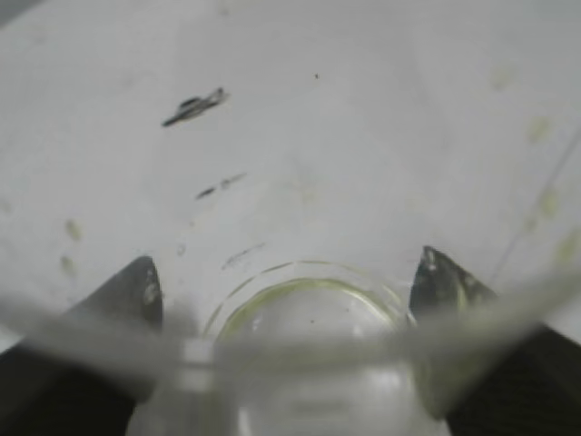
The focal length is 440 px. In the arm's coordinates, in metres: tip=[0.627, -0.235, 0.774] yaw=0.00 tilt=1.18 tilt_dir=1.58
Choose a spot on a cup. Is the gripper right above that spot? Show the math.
Cup: at (310, 309)
Spot straight below the gripper: (288, 307)
Offset right in the picture ~ 0.006 m
Offset up in the picture ~ 0.000 m
Picture right, in the arm's axes = (cos(yaw), sin(yaw)) = (cos(0.00), sin(0.00)) = (1.000, 0.000)
Picture up, in the arm's axes = (-sin(yaw), cos(yaw)) = (0.000, 1.000)
Move = offset right * picture right + offset up * picture up = 0.006 * (1.000, 0.000) + 0.000 * (0.000, 1.000) = (0.006, 0.000) m
Goal = tip + move = (0.627, -0.235) + (0.006, 0.000) = (0.633, -0.235) m
Length of the move = sqrt(0.006**2 + 0.000**2) = 0.006 m
Lined up (within 0.02 m)? 0.006 < 0.02, so yes
